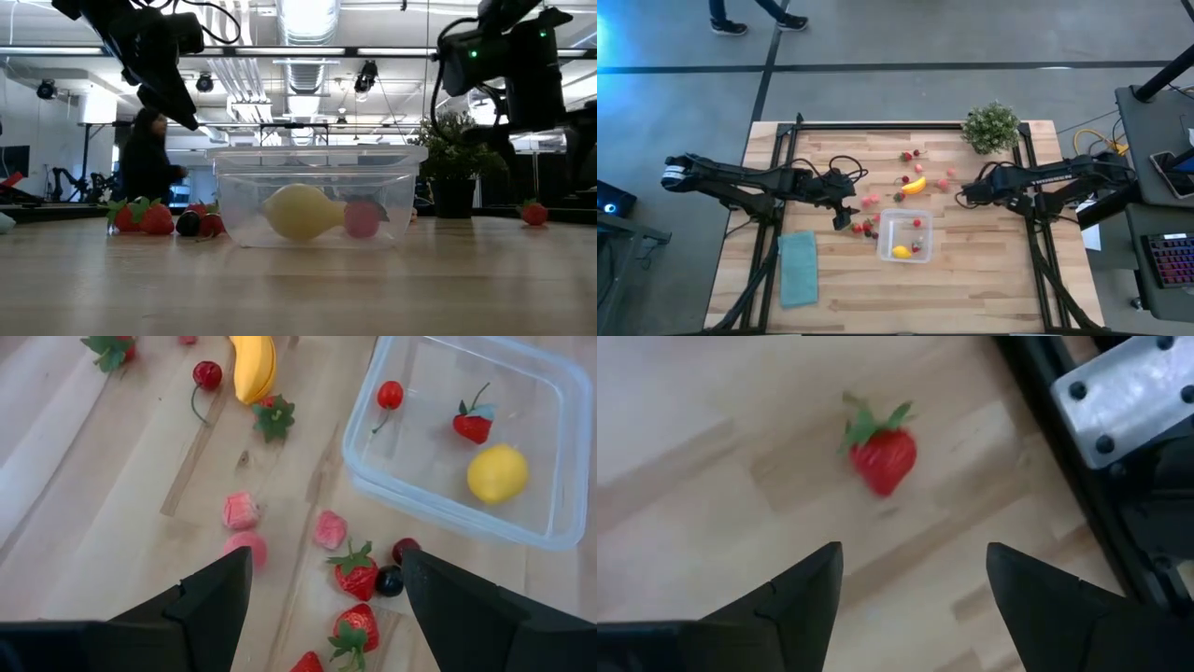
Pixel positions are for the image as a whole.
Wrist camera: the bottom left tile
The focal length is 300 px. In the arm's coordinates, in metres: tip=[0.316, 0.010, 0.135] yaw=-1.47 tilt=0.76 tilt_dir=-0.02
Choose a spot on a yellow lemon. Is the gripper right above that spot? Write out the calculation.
Yellow lemon: pixel (497, 473)
Spot straight below the gripper: (296, 600)
Gap right in the image ≈ 0.156 m
Gap up in the image ≈ 0.093 m
Image right, in the arm's axes = (cos(yaw), sin(yaw)) = (cos(-1.47), sin(-1.47)) = (0.101, -0.995)
Image up, in the arm's axes = (-sin(yaw), cos(yaw)) = (0.995, 0.101)
Move = gap right * image right + gap up * image up = 0.156 * (0.101, -0.995) + 0.093 * (0.995, 0.101) = (0.108, -0.146) m
New position = tip + move = (0.316, 0.010) + (0.108, -0.146) = (0.424, -0.136) m
Distance to move = sqrt(0.108^2 + (-0.146)^2) = 0.182 m
Lined up (within 0.02 m)? 0.182 >= 0.02, so no
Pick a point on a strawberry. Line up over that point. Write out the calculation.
Strawberry: pixel (474, 425)
Spot straight below the gripper: (296, 600)
Gap right in the image ≈ 0.159 m
Gap up in the image ≈ 0.151 m
Image right, in the arm's axes = (cos(yaw), sin(yaw)) = (cos(-1.47), sin(-1.47)) = (0.101, -0.995)
Image up, in the arm's axes = (-sin(yaw), cos(yaw)) = (0.995, 0.101)
Move = gap right * image right + gap up * image up = 0.159 * (0.101, -0.995) + 0.151 * (0.995, 0.101) = (0.166, -0.143) m
New position = tip + move = (0.316, 0.010) + (0.166, -0.143) = (0.482, -0.133) m
Distance to move = sqrt(0.166^2 + (-0.143)^2) = 0.219 m
Lined up before moving (within 0.02 m)? 0.219 >= 0.02, so no
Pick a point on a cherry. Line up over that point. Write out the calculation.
Cherry: pixel (389, 395)
Spot straight below the gripper: (296, 600)
Gap right in the image ≈ 0.081 m
Gap up in the image ≈ 0.176 m
Image right, in the arm's axes = (cos(yaw), sin(yaw)) = (cos(-1.47), sin(-1.47)) = (0.101, -0.995)
Image up, in the arm's axes = (-sin(yaw), cos(yaw)) = (0.995, 0.101)
Move = gap right * image right + gap up * image up = 0.081 * (0.101, -0.995) + 0.176 * (0.995, 0.101) = (0.183, -0.063) m
New position = tip + move = (0.316, 0.010) + (0.183, -0.063) = (0.499, -0.053) m
Distance to move = sqrt(0.183^2 + (-0.063)^2) = 0.194 m
Lined up before moving (within 0.02 m)? 0.194 >= 0.02, so no
